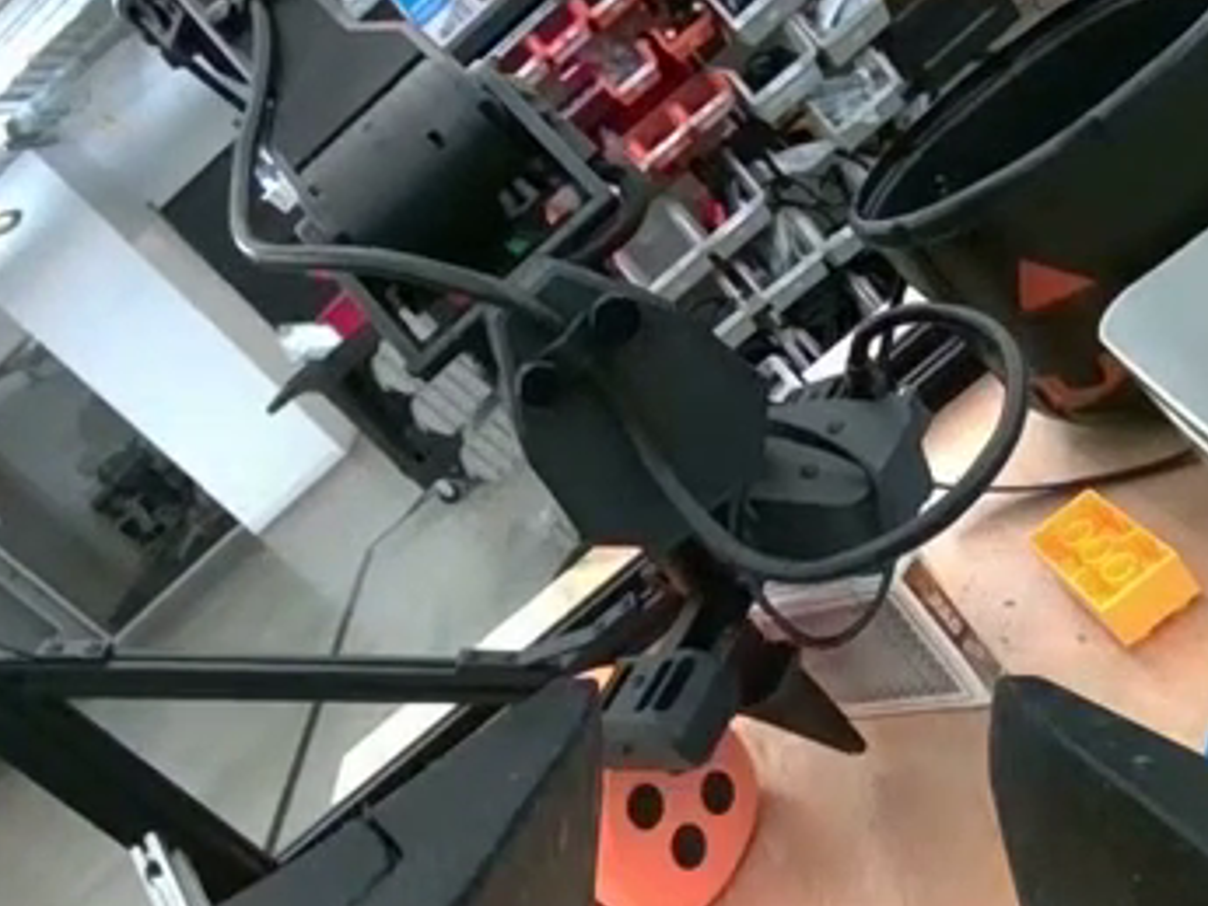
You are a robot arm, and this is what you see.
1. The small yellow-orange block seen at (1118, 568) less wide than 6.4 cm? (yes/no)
yes
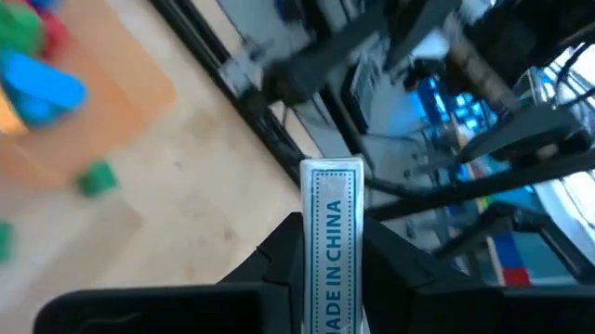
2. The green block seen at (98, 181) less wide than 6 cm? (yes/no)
yes
